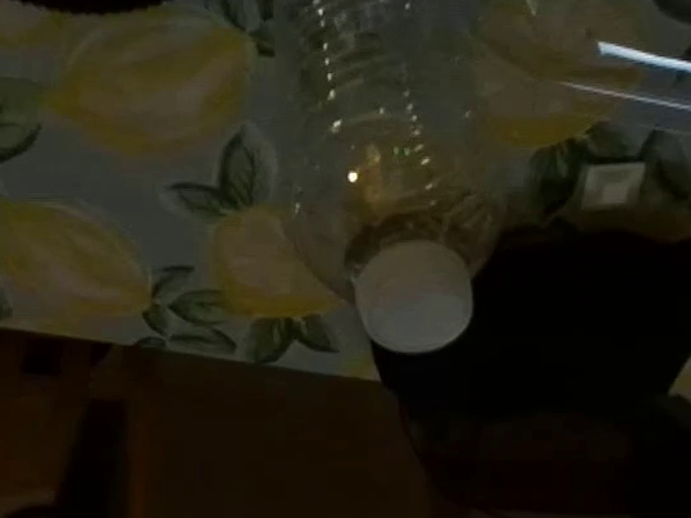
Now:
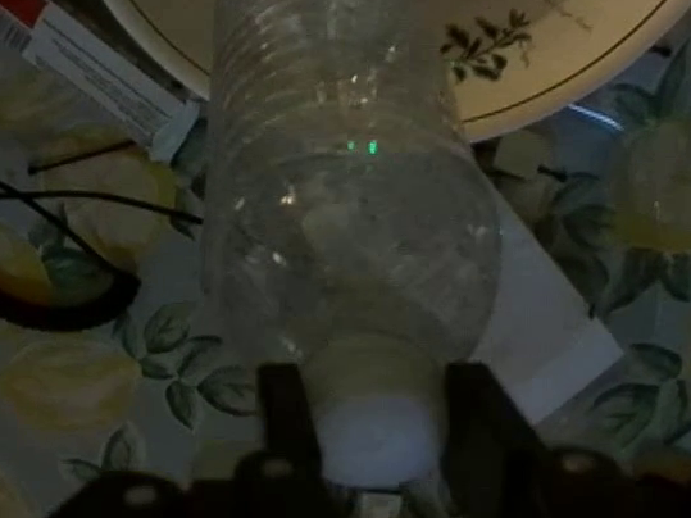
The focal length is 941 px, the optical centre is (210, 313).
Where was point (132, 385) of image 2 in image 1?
[247, 70]
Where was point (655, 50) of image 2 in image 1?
out of view
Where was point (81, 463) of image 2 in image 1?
[190, 187]
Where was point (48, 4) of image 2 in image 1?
out of view
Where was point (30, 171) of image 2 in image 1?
out of view
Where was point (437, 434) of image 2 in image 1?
on the gripper
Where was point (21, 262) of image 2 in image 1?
out of view
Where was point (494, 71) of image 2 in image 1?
out of view
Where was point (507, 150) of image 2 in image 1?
out of view
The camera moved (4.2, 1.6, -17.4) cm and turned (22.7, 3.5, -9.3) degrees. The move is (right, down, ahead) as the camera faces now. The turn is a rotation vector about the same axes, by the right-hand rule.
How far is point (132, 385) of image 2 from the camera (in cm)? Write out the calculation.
In image 1: (247, 70)
Lens distortion: small
Without the rotation = (247, 70) rotated by (-22.7, -3.5, 9.3) degrees = (197, 452)
Parallax in y = 452 - 385 = 67 px
Pixels from centre = 452 - 313 = 139 px
Depth = (focal length * move down - pixels from centre * move ahead) / parallax = (941 * 1.6 - 139 * (-17.4)) / 67 = (1505.6 - (-2418.6)) / 67 = 3924.2 / 67 = 58.6 cm
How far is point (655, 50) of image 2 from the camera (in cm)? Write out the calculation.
In image 1: out of view, so can't triangulate
Depth ≈ 49.9 cm
